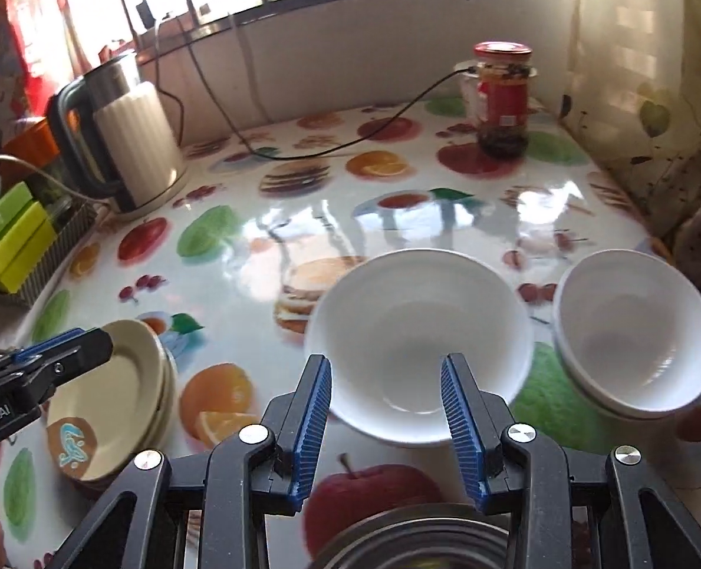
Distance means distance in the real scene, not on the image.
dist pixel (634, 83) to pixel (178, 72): 75.1 cm
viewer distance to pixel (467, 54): 48.8 cm
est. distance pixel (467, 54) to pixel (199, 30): 47.1 cm
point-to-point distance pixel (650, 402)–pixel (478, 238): 20.2 cm
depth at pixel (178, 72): 54.0 cm
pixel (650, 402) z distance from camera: 14.2 cm
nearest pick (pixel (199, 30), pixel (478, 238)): Pixel (478, 238)
